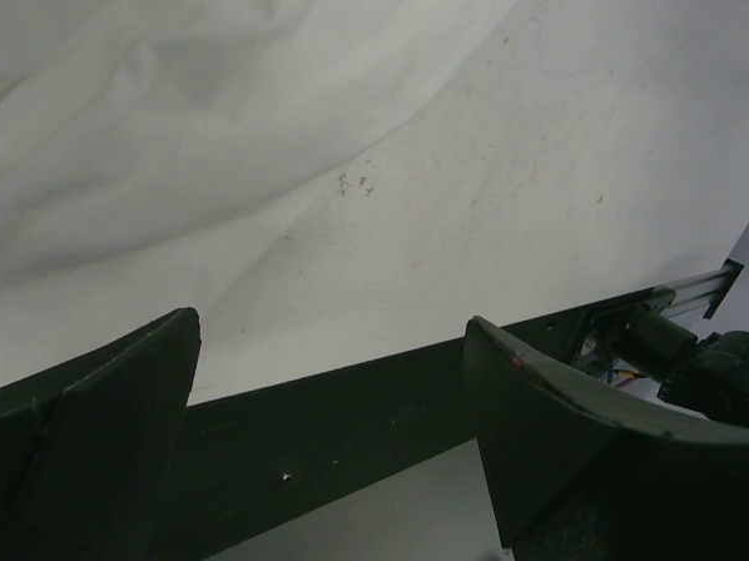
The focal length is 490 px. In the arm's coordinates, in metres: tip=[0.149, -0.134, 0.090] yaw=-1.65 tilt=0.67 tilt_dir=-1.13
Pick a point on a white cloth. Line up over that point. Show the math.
White cloth: at (138, 103)
Going straight down, the gripper lands at: (228, 222)
Gap right in the picture ≈ -0.026 m
Gap up in the picture ≈ 0.053 m
Picture right, in the arm's axes = (cos(yaw), sin(yaw)) = (cos(-1.65), sin(-1.65)) = (-0.079, -0.997)
Picture up, in the arm's axes = (-sin(yaw), cos(yaw)) = (0.997, -0.079)
Move = gap right * picture right + gap up * picture up = -0.026 * (-0.079, -0.997) + 0.053 * (0.997, -0.079) = (0.055, 0.022) m
Target = tip + move = (0.149, -0.134) + (0.055, 0.022) = (0.204, -0.112) m
Length of the move = sqrt(0.055^2 + 0.022^2) = 0.059 m
Lined up before moving (within 0.02 m)? 0.059 >= 0.02, so no
